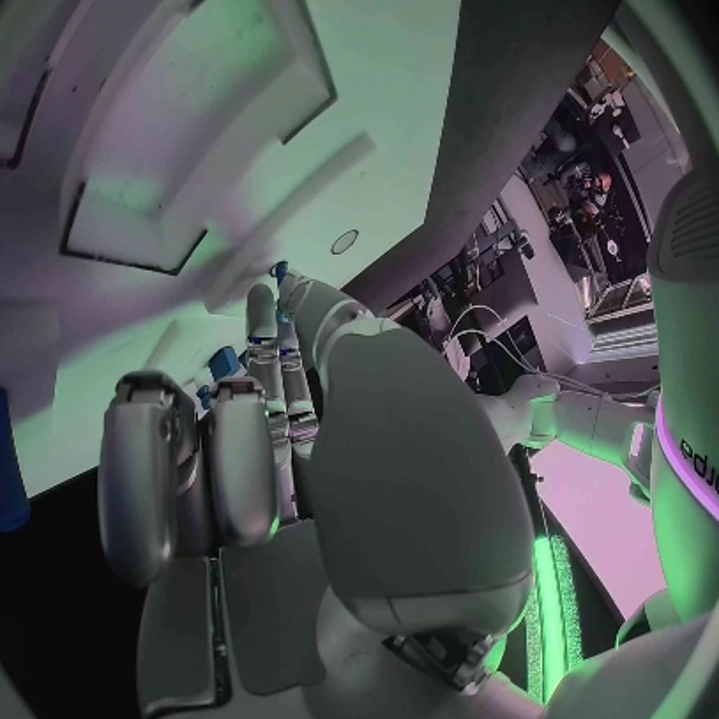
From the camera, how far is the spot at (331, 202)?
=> approximately 11.1 cm
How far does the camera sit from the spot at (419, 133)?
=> approximately 10.9 cm
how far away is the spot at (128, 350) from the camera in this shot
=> approximately 8.9 cm
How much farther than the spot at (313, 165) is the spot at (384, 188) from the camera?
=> approximately 4.8 cm
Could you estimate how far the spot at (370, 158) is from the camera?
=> approximately 10.0 cm
